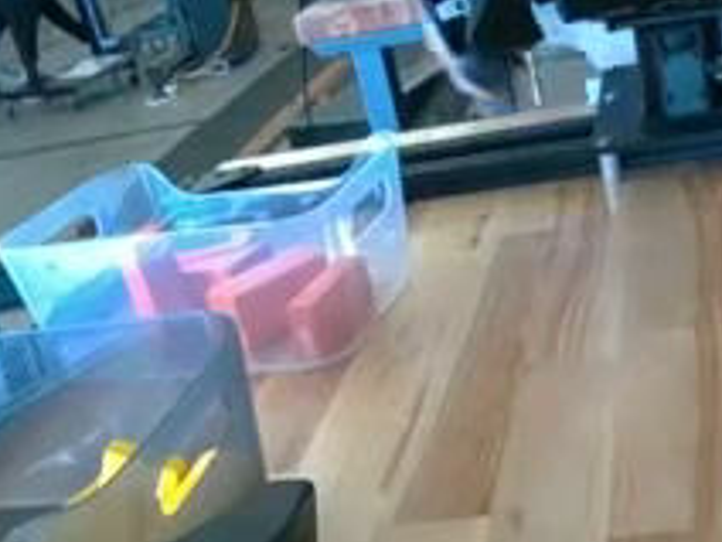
What's the z-distance of the point at (601,332) from the camera? -> 19.9 in
Depth estimate for the point at (246,69), please. -> 186.0 in
How much distance separates the camera from the point at (454,315)? -> 22.4 in
